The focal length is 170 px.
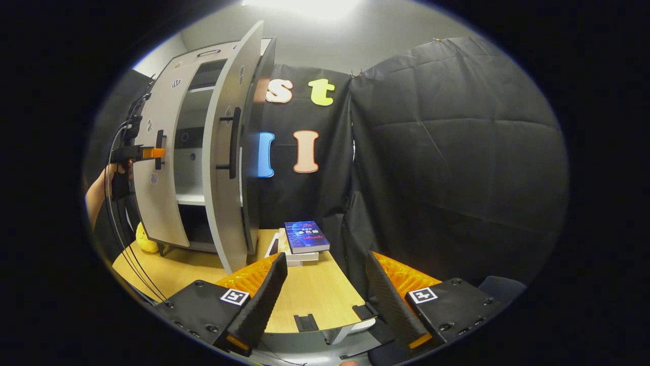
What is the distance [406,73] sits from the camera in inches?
20.93

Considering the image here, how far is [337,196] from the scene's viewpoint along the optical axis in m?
1.035

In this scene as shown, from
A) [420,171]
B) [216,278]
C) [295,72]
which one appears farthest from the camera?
[295,72]

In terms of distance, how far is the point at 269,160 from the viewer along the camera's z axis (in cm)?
80.1

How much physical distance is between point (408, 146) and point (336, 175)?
0.510 metres

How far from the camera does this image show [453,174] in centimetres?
43.8

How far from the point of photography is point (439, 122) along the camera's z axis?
454 millimetres

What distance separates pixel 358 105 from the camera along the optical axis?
3.025 ft

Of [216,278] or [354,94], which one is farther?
[354,94]

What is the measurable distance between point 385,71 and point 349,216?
3.348 feet

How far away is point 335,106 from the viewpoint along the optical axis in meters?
0.966

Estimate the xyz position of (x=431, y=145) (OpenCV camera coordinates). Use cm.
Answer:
(40.1, -17.9, 50.6)

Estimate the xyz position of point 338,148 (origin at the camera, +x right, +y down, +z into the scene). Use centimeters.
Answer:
(8.0, -28.1, 101.3)

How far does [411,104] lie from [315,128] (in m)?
0.575

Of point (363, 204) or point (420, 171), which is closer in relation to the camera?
point (420, 171)

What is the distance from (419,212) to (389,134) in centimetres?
43.0

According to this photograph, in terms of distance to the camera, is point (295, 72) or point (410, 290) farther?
point (295, 72)

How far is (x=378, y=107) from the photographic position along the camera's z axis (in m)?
0.759

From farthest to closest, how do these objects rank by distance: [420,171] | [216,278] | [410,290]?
[420,171]
[216,278]
[410,290]

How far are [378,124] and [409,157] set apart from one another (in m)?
0.290

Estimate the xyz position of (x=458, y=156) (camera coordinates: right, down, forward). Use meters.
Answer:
(0.450, -0.116, 0.409)

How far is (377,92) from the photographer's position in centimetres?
75.4

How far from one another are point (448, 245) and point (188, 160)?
1141 millimetres
